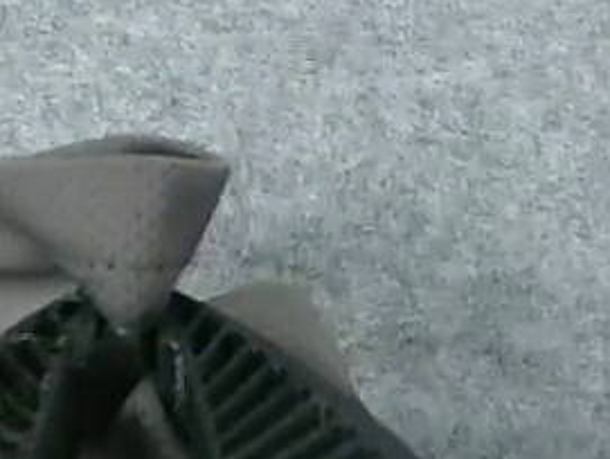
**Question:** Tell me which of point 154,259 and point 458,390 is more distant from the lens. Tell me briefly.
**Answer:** Point 458,390.

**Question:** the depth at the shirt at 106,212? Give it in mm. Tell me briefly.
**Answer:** Depth: 132 mm.

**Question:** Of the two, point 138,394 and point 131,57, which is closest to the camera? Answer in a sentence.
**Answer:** Point 138,394 is the nearer one.

